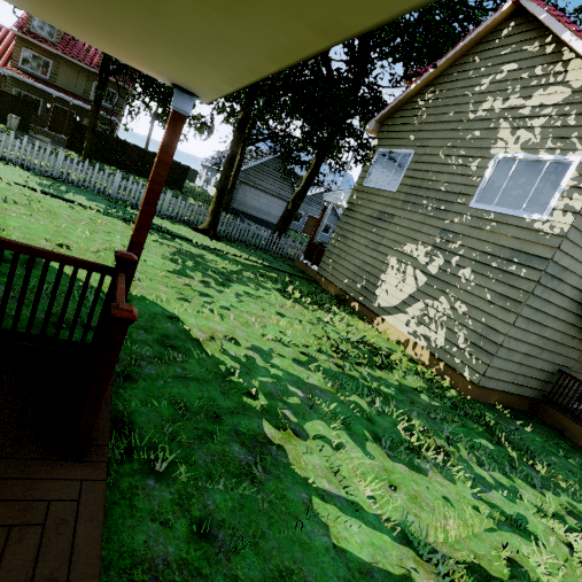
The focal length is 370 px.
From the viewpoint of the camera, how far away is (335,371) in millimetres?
6577

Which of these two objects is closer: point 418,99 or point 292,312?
point 292,312

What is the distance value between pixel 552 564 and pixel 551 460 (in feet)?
10.1

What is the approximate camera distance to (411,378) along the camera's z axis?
26.4 feet

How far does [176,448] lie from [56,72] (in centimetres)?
3585

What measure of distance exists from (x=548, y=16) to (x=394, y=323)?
8187 millimetres

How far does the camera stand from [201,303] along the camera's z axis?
7003 mm

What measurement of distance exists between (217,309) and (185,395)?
3.16 meters

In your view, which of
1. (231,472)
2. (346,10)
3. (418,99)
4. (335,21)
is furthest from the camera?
(418,99)

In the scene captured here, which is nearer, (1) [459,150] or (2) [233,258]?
(1) [459,150]

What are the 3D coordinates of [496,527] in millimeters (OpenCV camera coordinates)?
(2266, 2621, 4164)

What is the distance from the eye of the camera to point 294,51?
4.79ft

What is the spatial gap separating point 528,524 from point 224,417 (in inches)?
152

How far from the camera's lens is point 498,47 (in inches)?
399

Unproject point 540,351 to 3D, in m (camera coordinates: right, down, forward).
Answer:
(5.72, 1.40, 8.68)

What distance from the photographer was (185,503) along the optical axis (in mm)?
2758

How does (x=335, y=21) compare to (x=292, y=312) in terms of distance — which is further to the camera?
(x=292, y=312)

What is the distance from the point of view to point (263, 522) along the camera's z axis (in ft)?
9.29

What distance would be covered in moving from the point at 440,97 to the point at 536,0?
2928 millimetres

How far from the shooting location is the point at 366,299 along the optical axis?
12024 mm

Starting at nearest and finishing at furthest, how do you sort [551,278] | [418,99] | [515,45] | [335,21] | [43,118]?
[335,21] < [551,278] < [515,45] < [418,99] < [43,118]

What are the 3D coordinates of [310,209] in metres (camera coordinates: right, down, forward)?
(2.07, -9.06, 40.93)

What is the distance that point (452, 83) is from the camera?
36.9 ft
